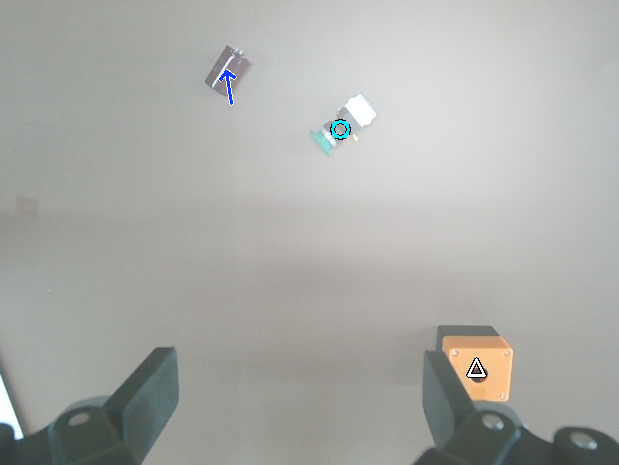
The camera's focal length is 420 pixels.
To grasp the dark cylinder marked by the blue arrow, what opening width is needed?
about 3.4cm
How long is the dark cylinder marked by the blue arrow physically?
about 5.4cm
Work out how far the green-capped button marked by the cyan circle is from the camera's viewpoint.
about 49.9cm
